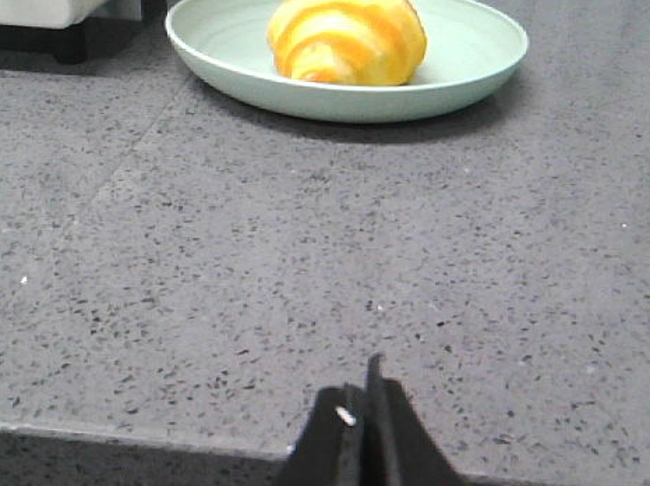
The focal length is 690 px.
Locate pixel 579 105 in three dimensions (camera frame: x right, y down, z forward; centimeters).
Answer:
(13.8, -7.5, 37.0)

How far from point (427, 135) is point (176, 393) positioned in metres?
0.192

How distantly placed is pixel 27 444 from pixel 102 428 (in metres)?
0.020

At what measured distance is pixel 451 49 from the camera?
410mm

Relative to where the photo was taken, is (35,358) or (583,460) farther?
(35,358)

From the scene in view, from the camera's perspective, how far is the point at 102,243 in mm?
245

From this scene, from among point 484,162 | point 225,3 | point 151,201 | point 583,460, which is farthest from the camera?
point 225,3

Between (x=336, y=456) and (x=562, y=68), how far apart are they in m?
0.384

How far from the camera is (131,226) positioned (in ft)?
0.835

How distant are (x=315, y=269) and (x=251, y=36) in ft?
0.743

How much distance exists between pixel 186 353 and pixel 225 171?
11.0 cm

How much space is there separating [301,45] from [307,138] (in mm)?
43

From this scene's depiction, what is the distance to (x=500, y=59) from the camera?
37.8cm

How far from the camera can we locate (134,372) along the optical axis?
19.4 centimetres

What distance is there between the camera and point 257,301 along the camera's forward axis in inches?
8.71

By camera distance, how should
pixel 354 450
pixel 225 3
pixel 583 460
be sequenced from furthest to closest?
1. pixel 225 3
2. pixel 583 460
3. pixel 354 450

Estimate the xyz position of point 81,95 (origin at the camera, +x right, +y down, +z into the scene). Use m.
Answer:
(-0.121, -0.074, 0.351)

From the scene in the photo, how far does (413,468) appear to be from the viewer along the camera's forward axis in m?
0.084

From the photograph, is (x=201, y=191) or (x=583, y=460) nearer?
(x=583, y=460)

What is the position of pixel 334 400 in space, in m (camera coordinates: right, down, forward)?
(0.001, 0.024, 0.105)

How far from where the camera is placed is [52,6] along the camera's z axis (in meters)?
0.346

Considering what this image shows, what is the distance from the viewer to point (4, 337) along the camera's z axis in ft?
0.669

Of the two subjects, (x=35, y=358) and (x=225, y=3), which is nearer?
(x=35, y=358)
